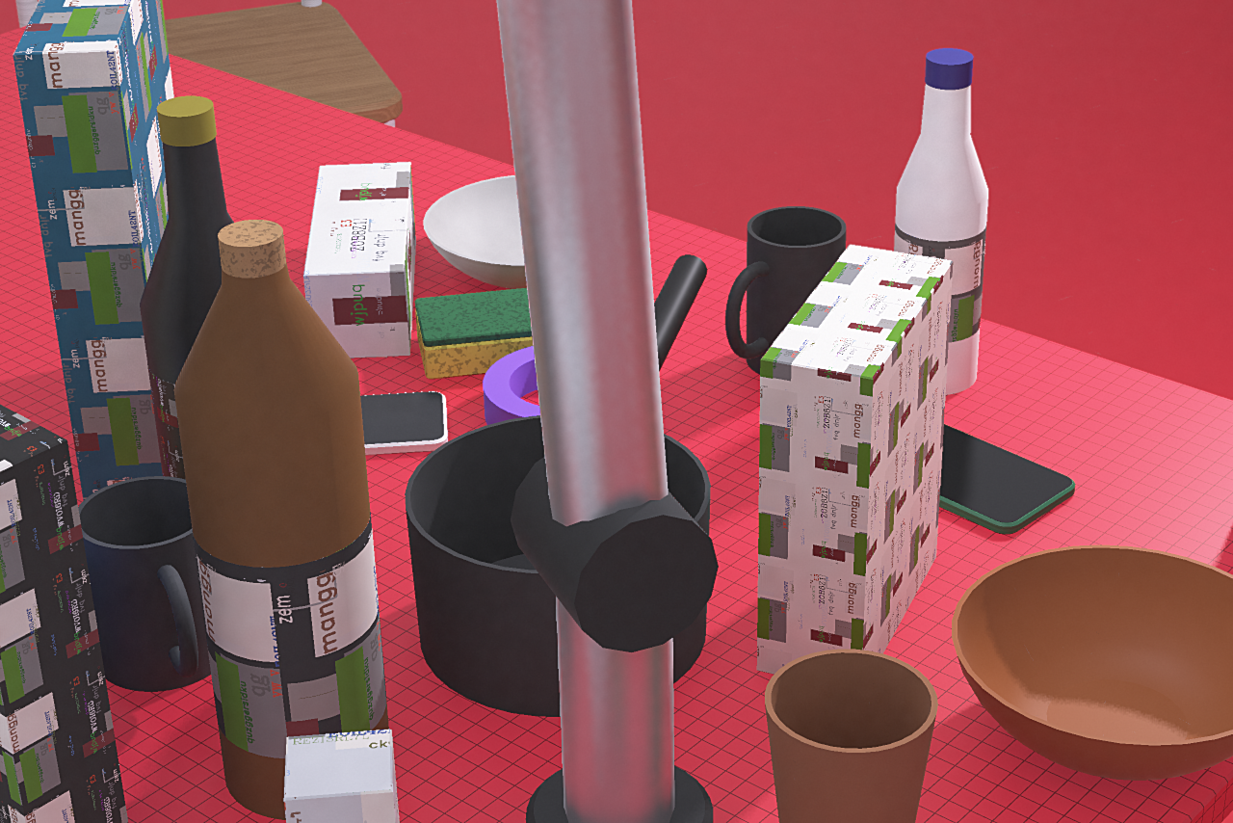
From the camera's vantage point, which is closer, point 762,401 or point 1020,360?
point 762,401

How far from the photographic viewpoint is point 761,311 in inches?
61.40

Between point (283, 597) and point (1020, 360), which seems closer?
point (283, 597)

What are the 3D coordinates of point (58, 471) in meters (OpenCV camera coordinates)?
(-0.246, 0.027, 1.012)

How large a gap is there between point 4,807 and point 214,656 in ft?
0.43

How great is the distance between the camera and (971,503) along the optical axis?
1.42m

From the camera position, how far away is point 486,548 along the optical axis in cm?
137.0

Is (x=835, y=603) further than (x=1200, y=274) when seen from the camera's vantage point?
No

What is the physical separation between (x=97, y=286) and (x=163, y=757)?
1.023 ft

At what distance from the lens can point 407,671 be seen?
1289mm

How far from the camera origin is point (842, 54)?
13.923ft

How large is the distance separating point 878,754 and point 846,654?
0.252ft

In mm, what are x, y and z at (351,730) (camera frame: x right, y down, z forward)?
(-135, 162, 1163)

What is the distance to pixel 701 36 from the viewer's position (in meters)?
4.34

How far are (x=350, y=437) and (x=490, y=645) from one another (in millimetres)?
188

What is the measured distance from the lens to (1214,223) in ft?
11.71

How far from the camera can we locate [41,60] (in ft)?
4.30
